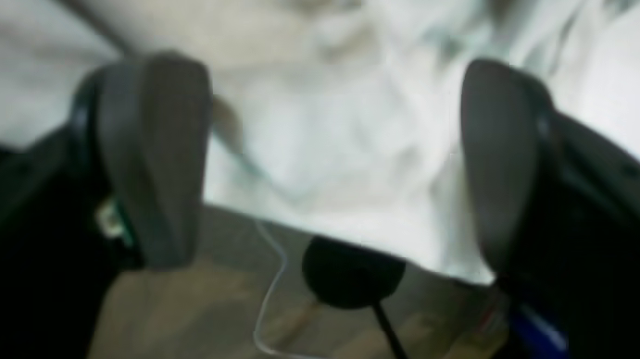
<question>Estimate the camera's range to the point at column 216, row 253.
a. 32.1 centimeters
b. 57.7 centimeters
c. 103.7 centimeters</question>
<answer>c.</answer>
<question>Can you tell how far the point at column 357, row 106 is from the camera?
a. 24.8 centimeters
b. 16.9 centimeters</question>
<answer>b.</answer>
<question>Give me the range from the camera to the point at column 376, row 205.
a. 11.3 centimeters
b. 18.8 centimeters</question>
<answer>b.</answer>
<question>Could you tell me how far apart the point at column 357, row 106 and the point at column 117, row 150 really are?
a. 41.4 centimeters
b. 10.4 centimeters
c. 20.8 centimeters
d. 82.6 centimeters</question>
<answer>b.</answer>
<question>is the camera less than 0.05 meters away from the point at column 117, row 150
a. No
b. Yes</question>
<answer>a.</answer>
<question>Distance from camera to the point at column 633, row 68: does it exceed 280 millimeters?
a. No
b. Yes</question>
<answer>a.</answer>
